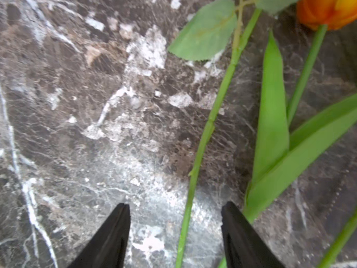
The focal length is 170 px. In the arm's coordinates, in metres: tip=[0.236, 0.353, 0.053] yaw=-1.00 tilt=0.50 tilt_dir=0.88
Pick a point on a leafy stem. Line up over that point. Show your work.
Leafy stem: at (210, 119)
Going straight down, the gripper lands at: (182, 182)
Error right in the image ≈ 0.022 m
Error up in the image ≈ 0.048 m
Image right, in the arm's axes = (cos(yaw), sin(yaw)) = (cos(-1.00), sin(-1.00)) = (0.540, -0.841)
Image up, in the arm's axes = (-sin(yaw), cos(yaw)) = (0.841, 0.540)
Move = error right * image right + error up * image up = 0.022 * (0.540, -0.841) + 0.048 * (0.841, 0.540) = (0.052, 0.007) m
Target = tip + move = (0.236, 0.353) + (0.052, 0.007) = (0.288, 0.360) m
Length of the move = sqrt(0.052^2 + 0.007^2) = 0.052 m
Already lined up (within 0.02 m)? 0.052 >= 0.02, so no
